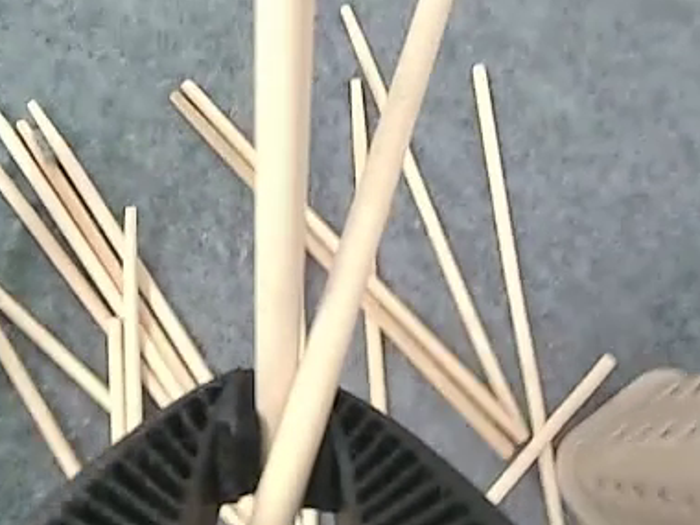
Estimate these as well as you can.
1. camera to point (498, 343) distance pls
around 33.2 cm
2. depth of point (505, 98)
around 35.4 cm
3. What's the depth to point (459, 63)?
around 35.5 cm
